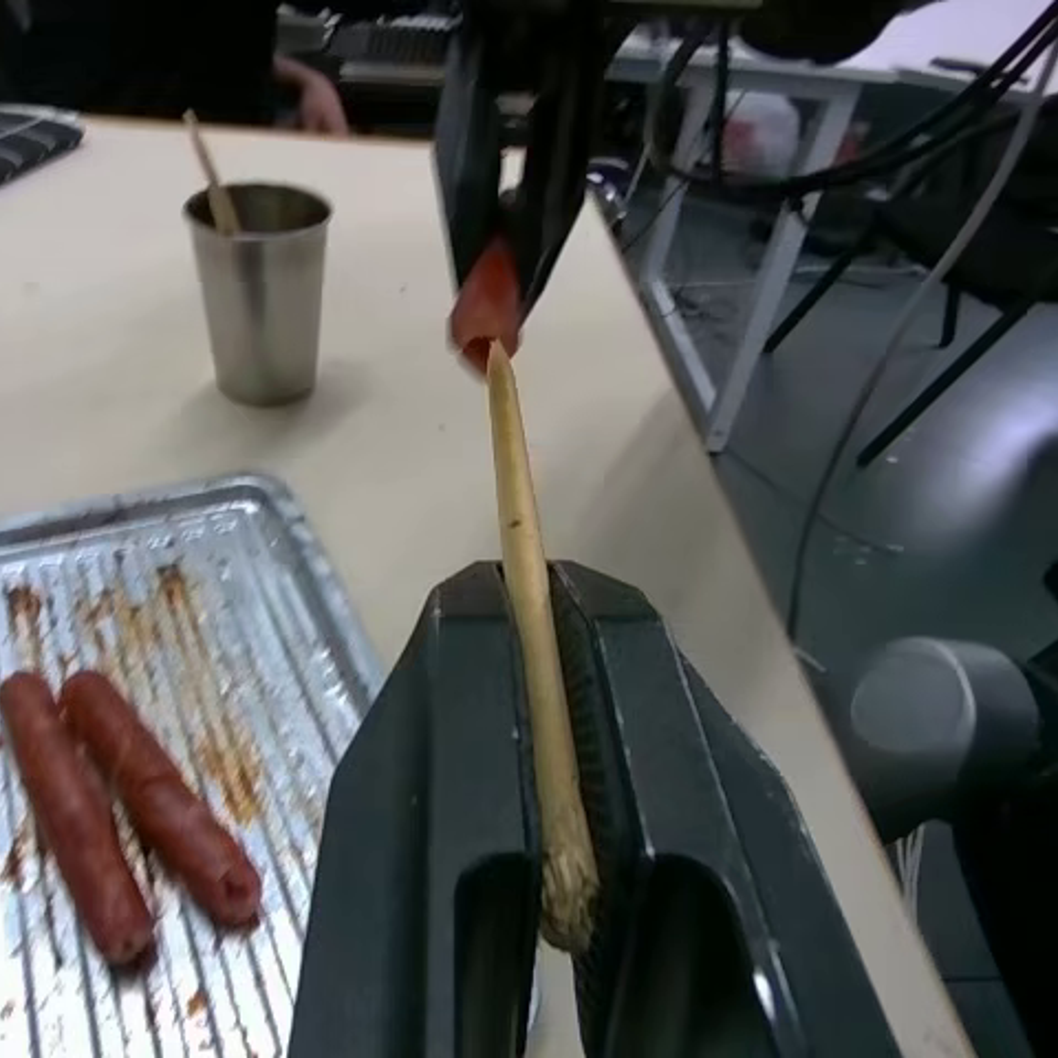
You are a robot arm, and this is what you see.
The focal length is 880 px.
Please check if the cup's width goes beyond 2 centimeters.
Yes
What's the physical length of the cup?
~10 centimeters
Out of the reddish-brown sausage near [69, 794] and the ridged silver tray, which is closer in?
The reddish-brown sausage
